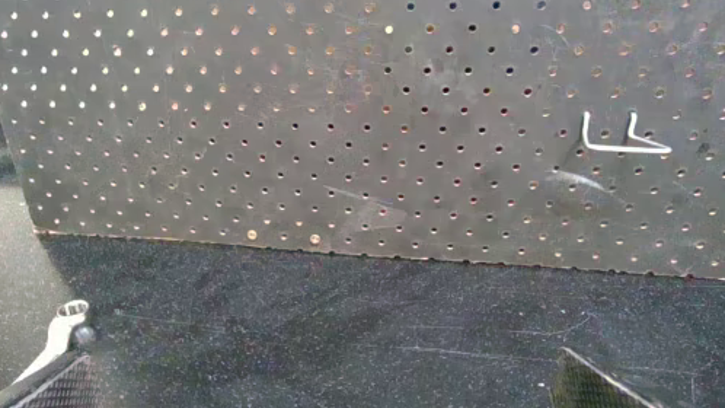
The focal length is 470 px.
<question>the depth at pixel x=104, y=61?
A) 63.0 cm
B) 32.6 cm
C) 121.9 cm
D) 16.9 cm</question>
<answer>B) 32.6 cm</answer>
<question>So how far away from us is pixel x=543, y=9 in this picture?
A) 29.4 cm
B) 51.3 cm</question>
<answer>A) 29.4 cm</answer>
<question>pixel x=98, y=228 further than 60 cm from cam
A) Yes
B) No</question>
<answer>B) No</answer>
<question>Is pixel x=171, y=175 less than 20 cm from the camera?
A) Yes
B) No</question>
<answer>B) No</answer>
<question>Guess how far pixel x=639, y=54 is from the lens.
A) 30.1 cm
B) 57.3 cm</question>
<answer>A) 30.1 cm</answer>
